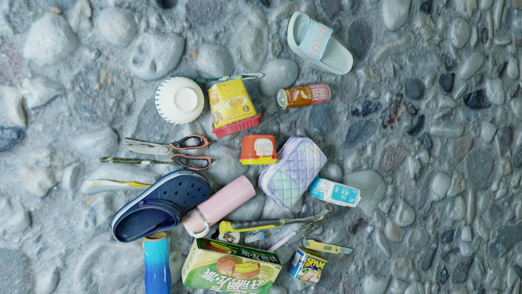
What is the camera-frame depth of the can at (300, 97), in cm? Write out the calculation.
Edge pixels: (276, 100), (330, 91)
Physical size parallel to the image plane: about 15.2 cm
Apparent size = sqrt((330 - 276)^2 + (100 - 91)^2) = 55 px
Focal length: about 370 px
Depth = focal length * physical size / apparent size = 370 * 15.2 / 55 = 102.3 cm
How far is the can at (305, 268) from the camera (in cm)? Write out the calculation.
Edge pixels: (292, 259), (321, 273)
Physical size parallel to the image plane: about 9.6 cm
Apparent size = sqrt((321 - 292)^2 + (273 - 259)^2) = 32 px
Depth = focal length * physical size / apparent size = 370 * 9.6 / 32 = 111.0 cm
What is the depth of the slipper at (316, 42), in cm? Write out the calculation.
Edge pixels: (287, 26), (353, 64)
Physical size parallel to the image plane: about 21.0 cm
Apparent size = sqrt((353 - 287)^2 + (64 - 26)^2) = 76 px
Depth = focal length * physical size / apparent size = 370 * 21.0 / 76 = 102.2 cm
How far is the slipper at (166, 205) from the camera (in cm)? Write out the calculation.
Edge pixels: (118, 240), (204, 176)
Physical size parallel to the image plane: about 25.4 cm
Apparent size = sqrt((204 - 118)^2 + (240 - 176)^2) = 107 px
Depth = focal length * physical size / apparent size = 370 * 25.4 / 107 = 87.8 cm
